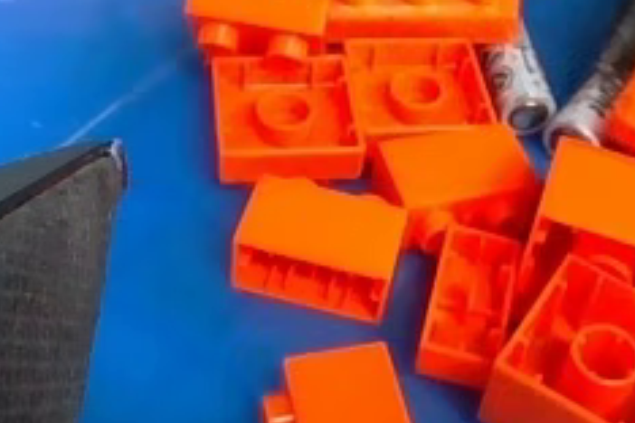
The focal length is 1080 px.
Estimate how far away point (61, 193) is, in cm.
8.7
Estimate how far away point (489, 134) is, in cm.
23.0
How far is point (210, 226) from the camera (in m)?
0.221
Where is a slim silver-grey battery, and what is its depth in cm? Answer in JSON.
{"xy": [516, 79], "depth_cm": 24.6}
